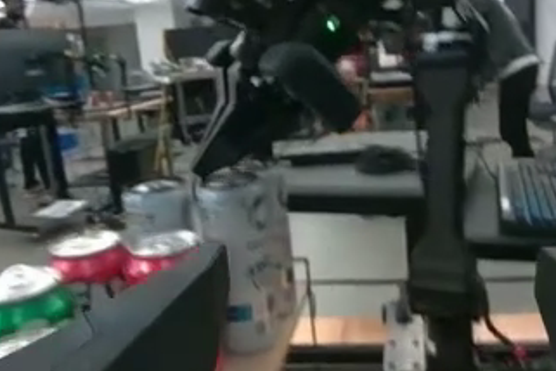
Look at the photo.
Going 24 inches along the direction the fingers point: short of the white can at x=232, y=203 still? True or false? False
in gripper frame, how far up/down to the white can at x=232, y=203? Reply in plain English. Shift 5.1 inches down.
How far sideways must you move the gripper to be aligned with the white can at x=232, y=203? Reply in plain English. From here, 3.7 inches left.
